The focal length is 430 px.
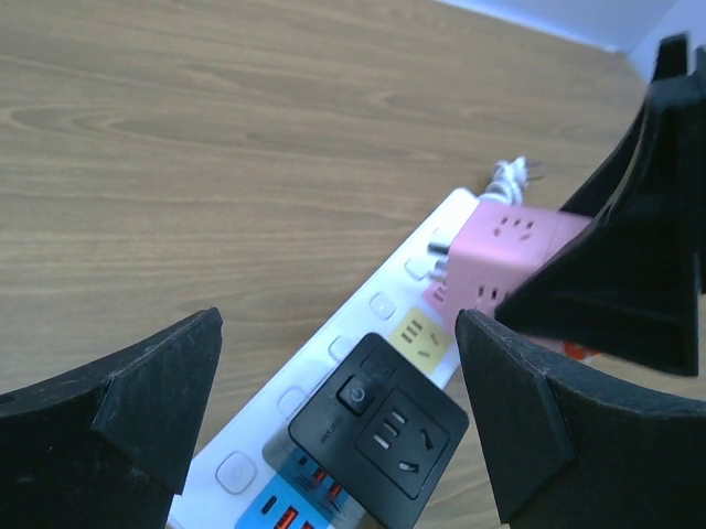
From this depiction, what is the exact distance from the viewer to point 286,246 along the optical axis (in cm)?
30.3

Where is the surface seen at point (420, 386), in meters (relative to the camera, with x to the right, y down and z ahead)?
(0.028, 0.049, 0.184)

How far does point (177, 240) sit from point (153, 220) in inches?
0.79

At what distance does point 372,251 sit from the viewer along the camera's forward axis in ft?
1.076

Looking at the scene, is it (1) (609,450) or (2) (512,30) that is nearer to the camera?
(1) (609,450)

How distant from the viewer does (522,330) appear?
0.200 m

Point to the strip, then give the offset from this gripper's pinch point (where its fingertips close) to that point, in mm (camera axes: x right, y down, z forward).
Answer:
(375, 303), offset (18, 4, 122)

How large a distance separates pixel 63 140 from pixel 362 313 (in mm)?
228

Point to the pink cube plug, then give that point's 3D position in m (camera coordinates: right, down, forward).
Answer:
[496,259], at (0.065, -0.005, 0.199)

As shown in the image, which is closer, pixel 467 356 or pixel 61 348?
pixel 467 356

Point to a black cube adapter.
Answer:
(381,424)

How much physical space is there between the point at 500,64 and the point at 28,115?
0.524m

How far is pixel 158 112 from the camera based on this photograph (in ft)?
1.055

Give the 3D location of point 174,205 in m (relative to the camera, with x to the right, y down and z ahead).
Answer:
(-0.121, -0.044, 0.288)

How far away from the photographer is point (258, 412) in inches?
8.44

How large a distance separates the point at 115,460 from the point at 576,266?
162mm

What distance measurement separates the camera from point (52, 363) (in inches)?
8.54

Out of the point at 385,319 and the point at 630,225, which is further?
the point at 385,319

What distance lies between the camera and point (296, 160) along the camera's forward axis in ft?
1.142

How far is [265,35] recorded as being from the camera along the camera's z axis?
16.38 inches
